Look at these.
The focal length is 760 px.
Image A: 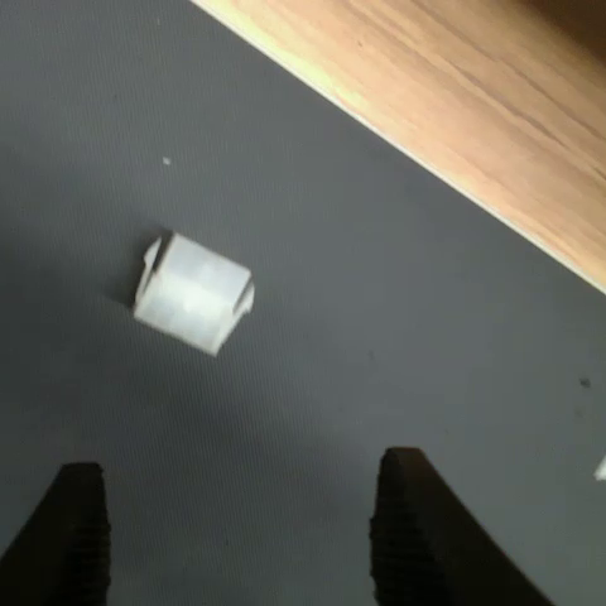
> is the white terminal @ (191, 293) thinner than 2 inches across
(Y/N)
Y
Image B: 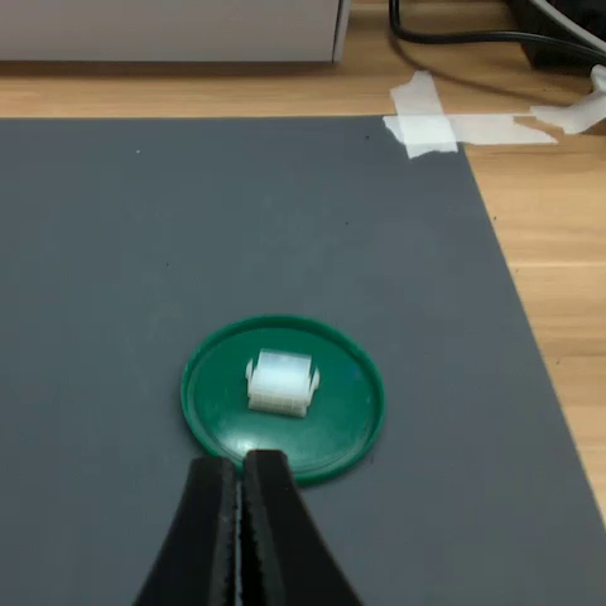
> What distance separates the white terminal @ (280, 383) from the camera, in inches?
approx. 13 inches
